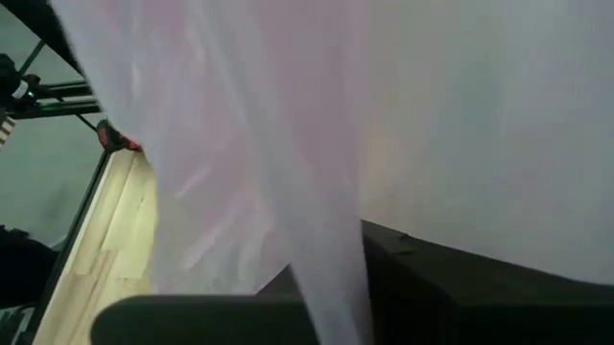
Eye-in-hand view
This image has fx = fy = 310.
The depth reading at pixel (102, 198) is 0.505 m.
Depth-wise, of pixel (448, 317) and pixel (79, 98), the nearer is pixel (448, 317).
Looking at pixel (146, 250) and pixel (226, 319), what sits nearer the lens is pixel (226, 319).
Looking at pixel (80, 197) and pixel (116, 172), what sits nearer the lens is pixel (116, 172).
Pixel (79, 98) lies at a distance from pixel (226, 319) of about 0.784 m.
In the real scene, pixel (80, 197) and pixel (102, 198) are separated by 1.294 m, point to point.
